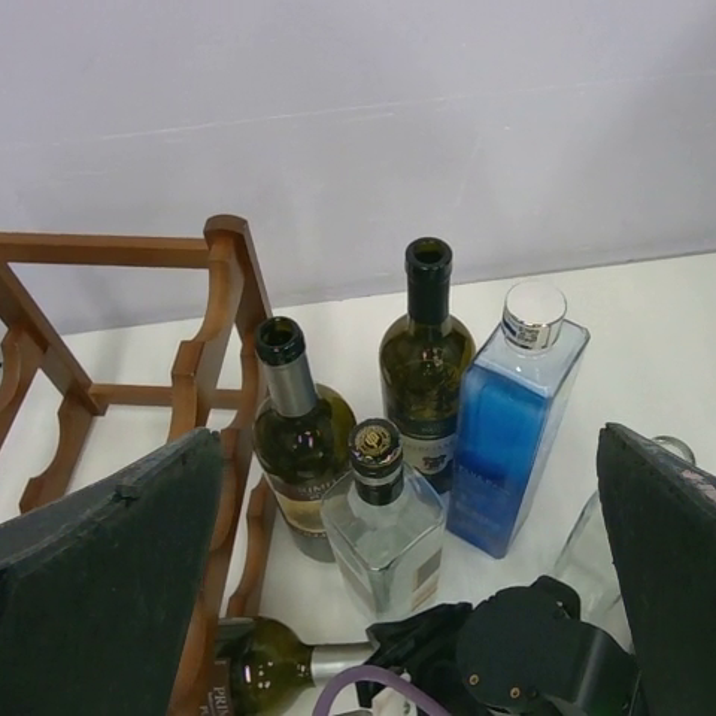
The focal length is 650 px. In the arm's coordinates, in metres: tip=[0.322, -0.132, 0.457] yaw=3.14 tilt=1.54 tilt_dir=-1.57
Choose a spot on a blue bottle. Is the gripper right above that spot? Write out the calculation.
Blue bottle: at (518, 379)
Where the gripper would land: (413, 681)
Offset right in the picture ≈ 0.062 m
Offset up in the picture ≈ 0.142 m
Picture right, in the arm's axes = (cos(yaw), sin(yaw)) = (cos(3.14), sin(3.14)) = (-1.000, 0.002)
Picture up, in the arm's axes = (-sin(yaw), cos(yaw)) = (-0.002, -1.000)
Move = offset right · picture right + offset up · picture up = 0.062 · (-1.000, 0.002) + 0.142 · (-0.002, -1.000) = (-0.062, -0.142) m
Goal = tip + move = (0.322, -0.132) + (-0.062, -0.142) = (0.260, -0.274) m
Length of the move = √((-0.062)² + (-0.142)²) = 0.155 m
Lined up (within 0.02 m)? 0.155 ≥ 0.02, so no
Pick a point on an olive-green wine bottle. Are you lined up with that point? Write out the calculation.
Olive-green wine bottle: at (425, 346)
Where the gripper would land: (413, 681)
Offset right in the picture ≈ 0.011 m
Offset up in the picture ≈ 0.213 m
Picture right, in the arm's axes = (cos(yaw), sin(yaw)) = (cos(3.14), sin(3.14)) = (-1.000, 0.002)
Picture up, in the arm's axes = (-sin(yaw), cos(yaw)) = (-0.002, -1.000)
Move = offset right · picture right + offset up · picture up = 0.011 · (-1.000, 0.002) + 0.213 · (-0.002, -1.000) = (-0.011, -0.213) m
Goal = tip + move = (0.322, -0.132) + (-0.011, -0.213) = (0.311, -0.345) m
Length of the move = √((-0.011)² + (-0.213)²) = 0.213 m
Lined up (within 0.02 m)? 0.213 ≥ 0.02, so no
